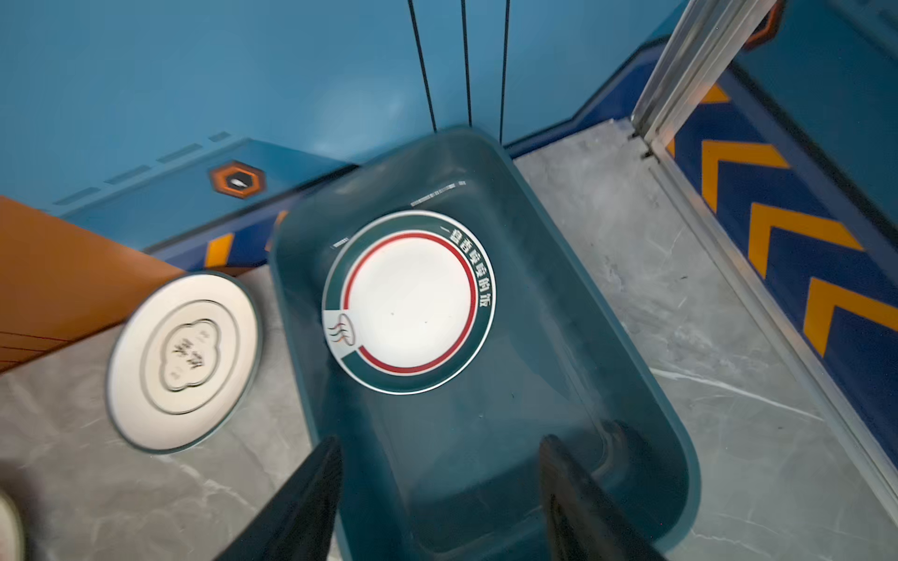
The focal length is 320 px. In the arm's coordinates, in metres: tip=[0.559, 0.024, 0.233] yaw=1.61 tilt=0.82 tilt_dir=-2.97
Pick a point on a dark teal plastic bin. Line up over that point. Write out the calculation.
Dark teal plastic bin: at (441, 493)
Where the gripper would land: (473, 416)
Offset right in the image ~ -0.029 m
Offset up in the image ~ -0.060 m
Image right, in the arm's axes = (cos(yaw), sin(yaw)) = (cos(1.61), sin(1.61)) = (-0.039, 0.999)
Image up, in the arm's axes = (-sin(yaw), cos(yaw)) = (-0.999, -0.039)
Move = offset right * image right + offset up * image up = -0.029 * (-0.039, 0.999) + (-0.060) * (-0.999, -0.039) = (0.061, -0.027) m
New position = tip + move = (0.559, 0.024) + (0.061, -0.027) = (0.620, -0.003) m
Length of the move = sqrt(0.061**2 + (-0.027)**2) = 0.067 m
Already lined up (within 0.02 m)? 0.067 >= 0.02, so no
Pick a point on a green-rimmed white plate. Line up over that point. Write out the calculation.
Green-rimmed white plate: at (409, 287)
Where the gripper would land: (473, 416)
Offset right in the image ~ -0.062 m
Offset up in the image ~ 0.118 m
Image right, in the arm's axes = (cos(yaw), sin(yaw)) = (cos(1.61), sin(1.61)) = (-0.039, 0.999)
Image up, in the arm's axes = (-sin(yaw), cos(yaw)) = (-0.999, -0.039)
Move = offset right * image right + offset up * image up = -0.062 * (-0.039, 0.999) + 0.118 * (-0.999, -0.039) = (-0.115, -0.067) m
New position = tip + move = (0.559, 0.024) + (-0.115, -0.067) = (0.444, -0.043) m
Length of the move = sqrt((-0.115)**2 + (-0.067)**2) = 0.133 m
Already lined up (within 0.02 m)? 0.133 >= 0.02, so no
